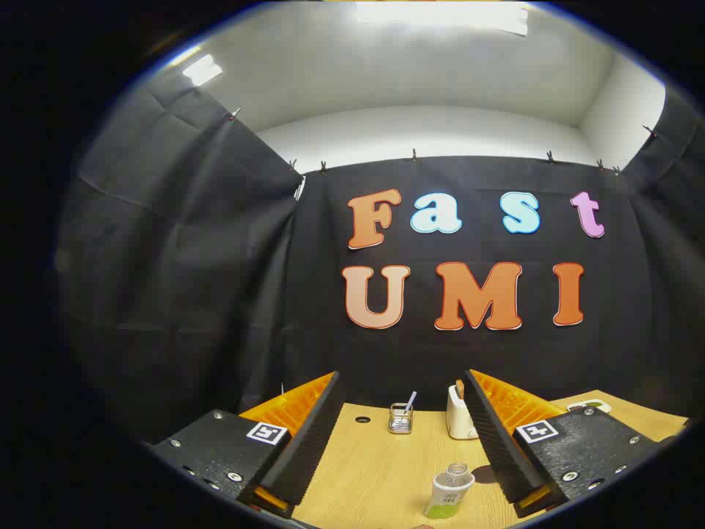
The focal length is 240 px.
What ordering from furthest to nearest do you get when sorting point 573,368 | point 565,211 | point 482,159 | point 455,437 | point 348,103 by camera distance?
point 348,103
point 482,159
point 565,211
point 573,368
point 455,437

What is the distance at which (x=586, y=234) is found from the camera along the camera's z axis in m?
0.699

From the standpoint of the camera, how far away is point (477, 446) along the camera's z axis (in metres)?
0.367

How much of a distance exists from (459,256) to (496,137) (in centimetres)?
146.3

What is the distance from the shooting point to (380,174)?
1.219 metres

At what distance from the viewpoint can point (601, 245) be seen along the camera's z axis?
2.131 ft

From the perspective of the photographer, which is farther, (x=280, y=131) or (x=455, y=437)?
(x=280, y=131)

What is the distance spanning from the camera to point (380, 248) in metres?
1.025

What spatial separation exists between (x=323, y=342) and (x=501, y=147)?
76.20 inches

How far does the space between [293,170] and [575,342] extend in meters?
1.721

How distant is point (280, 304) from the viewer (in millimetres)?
1008

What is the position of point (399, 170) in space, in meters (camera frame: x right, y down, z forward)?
(0.227, -0.579, 1.186)

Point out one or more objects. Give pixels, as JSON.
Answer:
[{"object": "bottle", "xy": [451, 494]}]

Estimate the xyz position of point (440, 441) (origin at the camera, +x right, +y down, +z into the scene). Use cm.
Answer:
(19.5, 53.7, 43.3)

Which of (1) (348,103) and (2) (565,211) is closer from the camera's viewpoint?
(2) (565,211)

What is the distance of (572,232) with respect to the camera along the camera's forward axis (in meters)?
0.729

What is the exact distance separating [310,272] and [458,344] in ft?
2.330

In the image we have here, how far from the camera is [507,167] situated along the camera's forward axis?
96.5 centimetres
